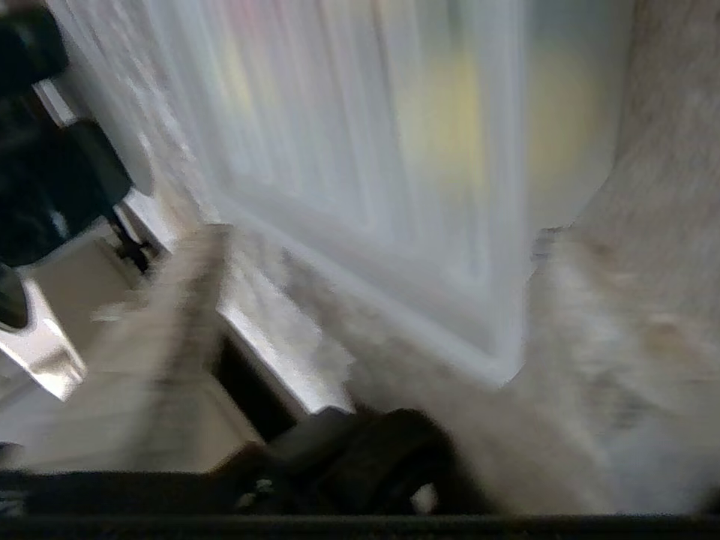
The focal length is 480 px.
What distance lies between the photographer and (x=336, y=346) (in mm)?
644

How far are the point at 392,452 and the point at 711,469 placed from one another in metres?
0.308

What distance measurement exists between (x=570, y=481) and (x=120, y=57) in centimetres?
78.2

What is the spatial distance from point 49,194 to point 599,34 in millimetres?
1182

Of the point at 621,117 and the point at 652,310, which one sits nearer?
the point at 621,117

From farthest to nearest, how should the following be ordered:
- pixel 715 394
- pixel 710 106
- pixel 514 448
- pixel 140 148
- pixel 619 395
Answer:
pixel 140 148
pixel 514 448
pixel 619 395
pixel 715 394
pixel 710 106

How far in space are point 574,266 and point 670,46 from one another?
113 millimetres

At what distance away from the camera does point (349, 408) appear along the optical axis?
76.7 centimetres

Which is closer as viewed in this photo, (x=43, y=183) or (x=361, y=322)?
(x=361, y=322)

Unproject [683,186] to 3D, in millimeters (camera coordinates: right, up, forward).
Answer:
(123, 32, 187)

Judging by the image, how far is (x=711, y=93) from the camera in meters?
0.164

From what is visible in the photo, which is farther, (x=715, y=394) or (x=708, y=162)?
(x=715, y=394)

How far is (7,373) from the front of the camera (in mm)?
1543

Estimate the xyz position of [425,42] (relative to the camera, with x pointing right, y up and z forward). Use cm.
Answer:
(3.1, 11.0, 23.4)

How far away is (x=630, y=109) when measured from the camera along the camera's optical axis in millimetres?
187

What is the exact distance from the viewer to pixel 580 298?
0.850 feet

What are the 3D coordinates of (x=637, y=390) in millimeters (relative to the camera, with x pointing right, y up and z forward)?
(149, -65, 263)

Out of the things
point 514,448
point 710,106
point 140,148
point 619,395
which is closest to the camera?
point 710,106

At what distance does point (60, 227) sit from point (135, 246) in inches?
18.22

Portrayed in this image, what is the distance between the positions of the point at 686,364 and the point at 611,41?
0.498ft

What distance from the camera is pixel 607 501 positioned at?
13.42 inches

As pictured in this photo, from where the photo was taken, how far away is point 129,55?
66.9 centimetres

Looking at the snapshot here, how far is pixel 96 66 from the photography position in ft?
2.777
